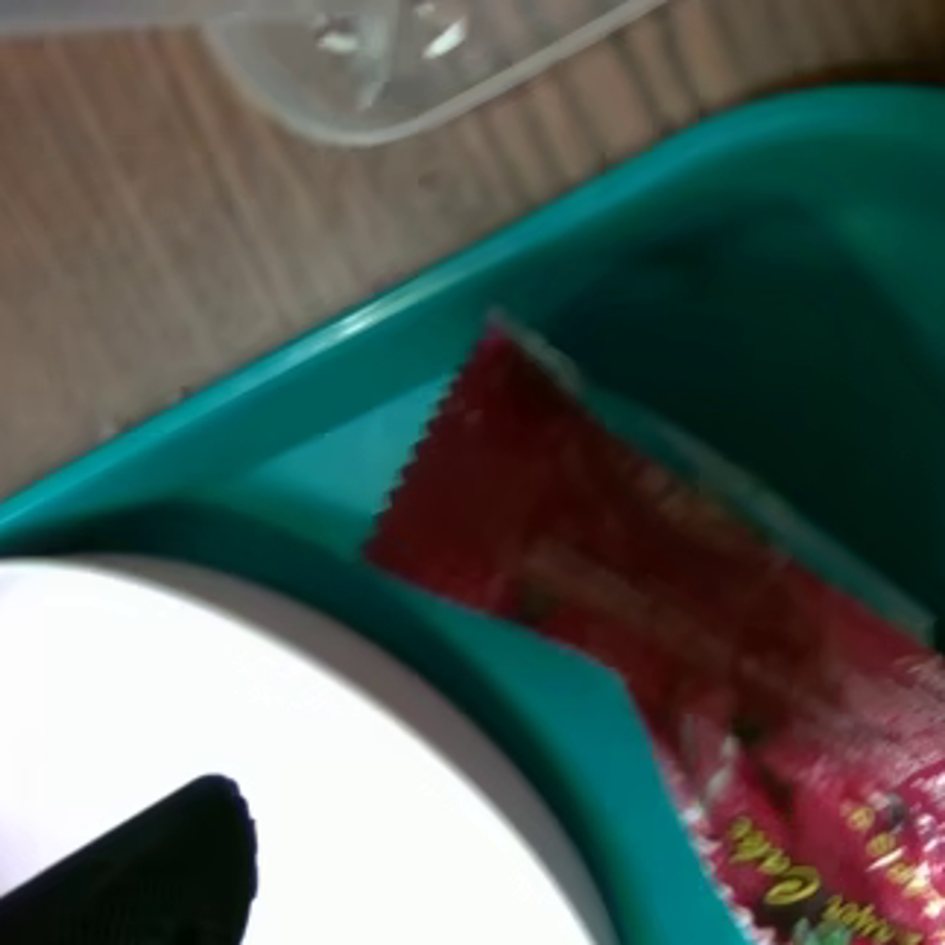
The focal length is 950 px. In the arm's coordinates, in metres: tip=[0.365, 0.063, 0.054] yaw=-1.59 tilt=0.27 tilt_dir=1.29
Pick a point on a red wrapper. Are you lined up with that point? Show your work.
Red wrapper: at (835, 741)
Spot straight below the gripper: (674, 647)
Gap right in the picture ~ 0.022 m
Gap up in the picture ~ -0.015 m
Picture right, in the arm's axes = (cos(yaw), sin(yaw)) = (cos(-1.59), sin(-1.59)) = (-0.019, -1.000)
Picture up, in the arm's axes = (-sin(yaw), cos(yaw)) = (1.000, -0.019)
Move = gap right * picture right + gap up * picture up = 0.022 * (-0.019, -1.000) + (-0.015) * (1.000, -0.019) = (-0.015, -0.022) m
Goal = tip + move = (0.365, 0.063) + (-0.015, -0.022) = (0.350, 0.041) m
Length of the move = sqrt((-0.015)**2 + (-0.022)**2) = 0.027 m
Lined up (within 0.02 m)? 0.027 >= 0.02, so no
